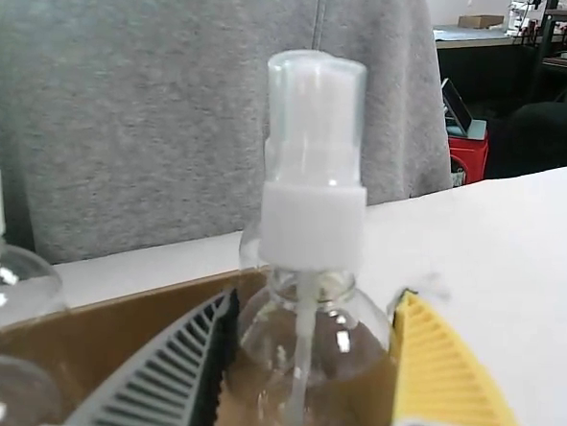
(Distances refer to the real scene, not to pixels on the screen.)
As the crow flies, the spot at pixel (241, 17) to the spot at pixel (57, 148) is 5.7 inches.
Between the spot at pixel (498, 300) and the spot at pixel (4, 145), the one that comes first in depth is the spot at pixel (498, 300).
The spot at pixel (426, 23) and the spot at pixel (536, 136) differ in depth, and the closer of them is the spot at pixel (426, 23).
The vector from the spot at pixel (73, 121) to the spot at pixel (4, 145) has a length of 2.2 inches.
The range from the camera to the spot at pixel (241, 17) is 11.0 inches.
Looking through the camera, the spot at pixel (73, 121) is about 10.7 inches away.
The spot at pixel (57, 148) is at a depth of 11.0 inches.
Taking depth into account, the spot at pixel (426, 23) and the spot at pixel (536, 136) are 50.1 inches apart.
